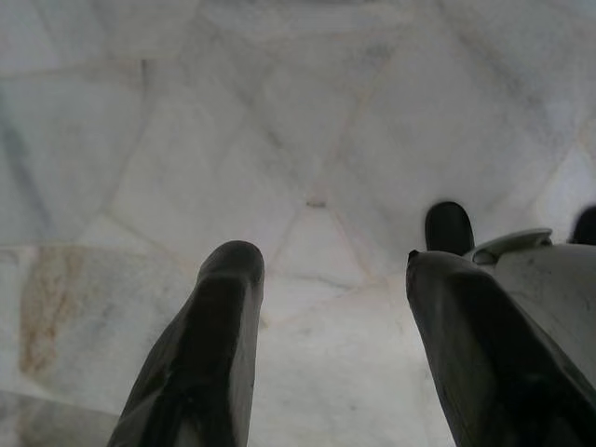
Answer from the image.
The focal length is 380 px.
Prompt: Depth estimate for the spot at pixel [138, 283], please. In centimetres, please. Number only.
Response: 69.1

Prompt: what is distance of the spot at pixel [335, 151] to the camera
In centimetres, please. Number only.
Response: 63.3

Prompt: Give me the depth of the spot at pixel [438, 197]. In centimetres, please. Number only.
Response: 62.1

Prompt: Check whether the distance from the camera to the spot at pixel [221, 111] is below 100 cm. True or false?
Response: True.

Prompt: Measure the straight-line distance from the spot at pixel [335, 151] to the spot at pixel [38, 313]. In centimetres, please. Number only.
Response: 63.4

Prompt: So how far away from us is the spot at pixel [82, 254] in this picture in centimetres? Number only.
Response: 70.0

